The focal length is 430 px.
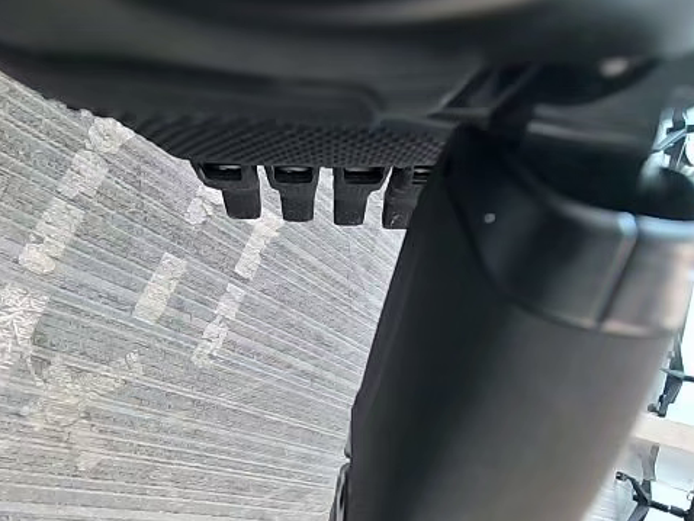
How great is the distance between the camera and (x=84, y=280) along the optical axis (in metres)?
0.578

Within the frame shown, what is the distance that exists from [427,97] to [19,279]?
24.93 inches

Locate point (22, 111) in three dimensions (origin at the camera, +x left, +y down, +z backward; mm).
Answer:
(388, -178, -518)

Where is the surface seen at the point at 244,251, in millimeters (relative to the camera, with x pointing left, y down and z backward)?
(178, -15, -750)

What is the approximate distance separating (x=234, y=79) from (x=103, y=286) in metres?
0.641

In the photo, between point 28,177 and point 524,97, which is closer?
point 524,97

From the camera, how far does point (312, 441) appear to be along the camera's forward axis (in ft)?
2.895

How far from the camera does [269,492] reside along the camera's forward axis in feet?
2.648

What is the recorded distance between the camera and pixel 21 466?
530 millimetres

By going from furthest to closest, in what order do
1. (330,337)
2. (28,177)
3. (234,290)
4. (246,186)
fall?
(330,337) > (234,290) > (28,177) > (246,186)

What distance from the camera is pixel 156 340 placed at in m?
0.651

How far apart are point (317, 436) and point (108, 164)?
64.1cm

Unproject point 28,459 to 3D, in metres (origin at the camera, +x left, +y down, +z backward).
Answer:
(0.418, 0.261, -0.536)

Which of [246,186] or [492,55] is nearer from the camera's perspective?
[492,55]

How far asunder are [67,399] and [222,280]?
0.281 metres

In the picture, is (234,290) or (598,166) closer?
(598,166)

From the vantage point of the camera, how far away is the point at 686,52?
0.150ft

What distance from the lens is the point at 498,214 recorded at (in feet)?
0.154

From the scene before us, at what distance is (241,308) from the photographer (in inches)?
29.61

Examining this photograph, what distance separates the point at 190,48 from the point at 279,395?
83.3 centimetres

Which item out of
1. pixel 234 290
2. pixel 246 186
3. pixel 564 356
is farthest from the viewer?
pixel 234 290

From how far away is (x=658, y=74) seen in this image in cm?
4.7

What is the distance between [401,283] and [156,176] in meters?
0.657
